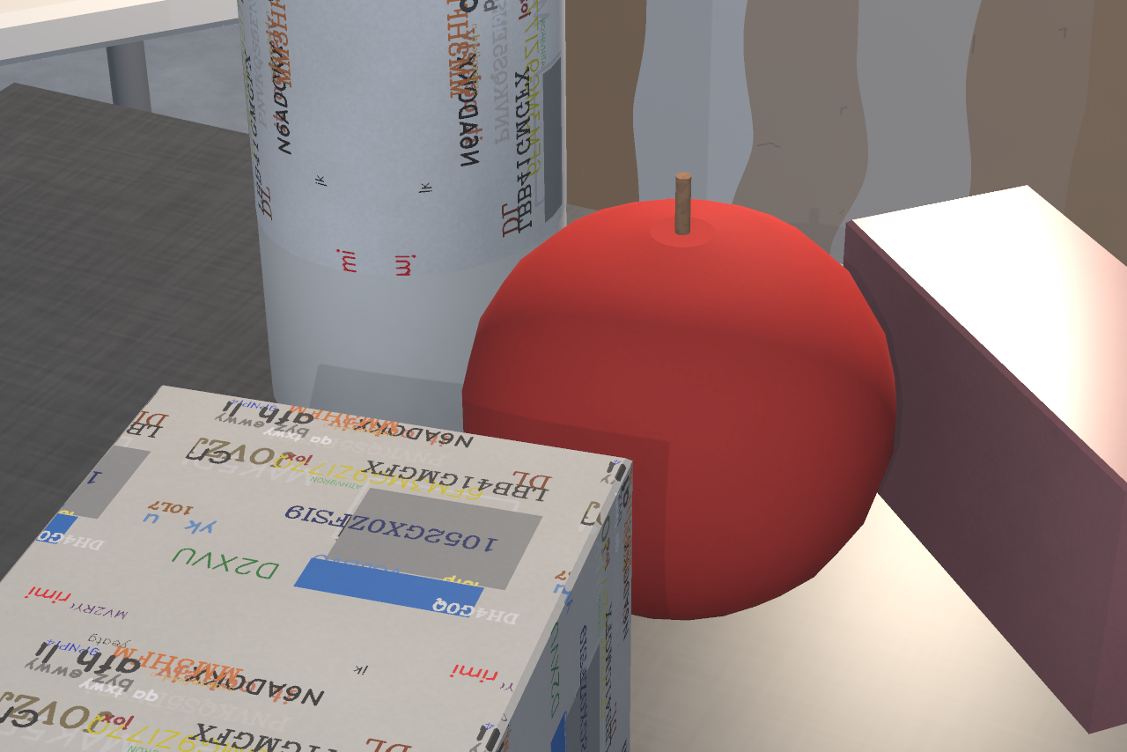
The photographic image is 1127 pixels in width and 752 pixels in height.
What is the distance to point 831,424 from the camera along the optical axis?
35.9 centimetres

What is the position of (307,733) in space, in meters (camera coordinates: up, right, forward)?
(-0.041, -0.029, 0.260)

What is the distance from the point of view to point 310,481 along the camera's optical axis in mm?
303

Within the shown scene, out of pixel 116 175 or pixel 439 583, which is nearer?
pixel 439 583

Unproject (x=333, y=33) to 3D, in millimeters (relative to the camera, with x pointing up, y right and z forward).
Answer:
(59, -40, 391)

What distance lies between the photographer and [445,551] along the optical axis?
0.951ft

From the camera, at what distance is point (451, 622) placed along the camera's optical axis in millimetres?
278

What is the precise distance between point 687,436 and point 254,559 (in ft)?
0.285

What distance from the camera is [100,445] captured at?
440mm

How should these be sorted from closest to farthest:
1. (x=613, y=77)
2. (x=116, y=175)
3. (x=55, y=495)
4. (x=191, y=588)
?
(x=191, y=588) → (x=55, y=495) → (x=116, y=175) → (x=613, y=77)

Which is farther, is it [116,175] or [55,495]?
[116,175]

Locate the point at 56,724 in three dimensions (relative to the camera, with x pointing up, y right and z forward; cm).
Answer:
(-4.0, -5.9, 26.2)

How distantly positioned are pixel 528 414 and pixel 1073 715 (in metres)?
0.102

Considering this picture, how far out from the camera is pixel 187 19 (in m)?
1.270

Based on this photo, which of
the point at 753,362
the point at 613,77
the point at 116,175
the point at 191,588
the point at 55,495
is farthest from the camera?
the point at 613,77

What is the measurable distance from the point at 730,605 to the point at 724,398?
0.040 metres

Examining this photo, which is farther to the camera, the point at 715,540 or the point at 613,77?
the point at 613,77

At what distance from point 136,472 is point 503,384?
0.078 meters

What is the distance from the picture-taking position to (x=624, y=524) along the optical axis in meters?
0.309

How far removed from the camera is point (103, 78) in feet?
7.385

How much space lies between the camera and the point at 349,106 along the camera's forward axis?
398 millimetres

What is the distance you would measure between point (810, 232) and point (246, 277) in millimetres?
316

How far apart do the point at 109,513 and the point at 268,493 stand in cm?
2.1
